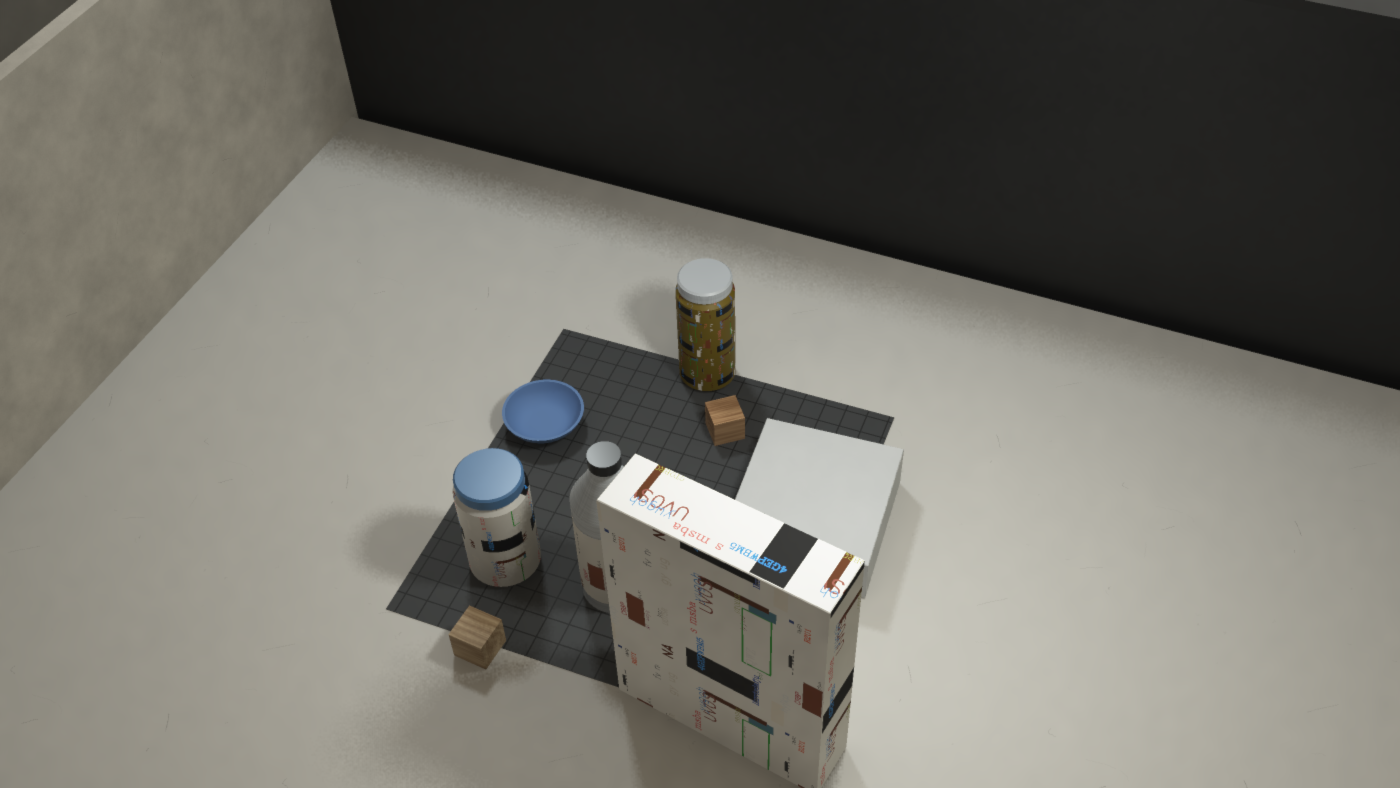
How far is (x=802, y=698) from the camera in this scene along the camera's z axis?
1.172m

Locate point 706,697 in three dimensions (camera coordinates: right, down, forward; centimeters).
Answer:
(0.6, 26.0, 126.3)

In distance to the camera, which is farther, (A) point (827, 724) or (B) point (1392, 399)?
(B) point (1392, 399)

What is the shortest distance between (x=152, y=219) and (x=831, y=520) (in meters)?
0.825

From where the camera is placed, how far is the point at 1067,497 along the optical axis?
58.57 inches

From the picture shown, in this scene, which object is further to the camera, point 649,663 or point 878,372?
point 878,372

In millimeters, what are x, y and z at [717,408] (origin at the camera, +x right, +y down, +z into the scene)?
(18, 15, 1534)

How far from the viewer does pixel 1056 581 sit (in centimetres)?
141.9

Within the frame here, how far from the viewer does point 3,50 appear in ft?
10.978

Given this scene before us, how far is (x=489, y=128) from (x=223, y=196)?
34.0 cm

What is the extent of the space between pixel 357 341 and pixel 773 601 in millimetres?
746

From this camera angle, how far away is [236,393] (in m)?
1.612

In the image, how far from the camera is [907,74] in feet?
5.113

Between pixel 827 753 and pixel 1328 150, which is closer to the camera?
pixel 827 753

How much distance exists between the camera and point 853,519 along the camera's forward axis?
4.616 ft

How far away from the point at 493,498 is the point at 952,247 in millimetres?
659

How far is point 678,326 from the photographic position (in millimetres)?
1544

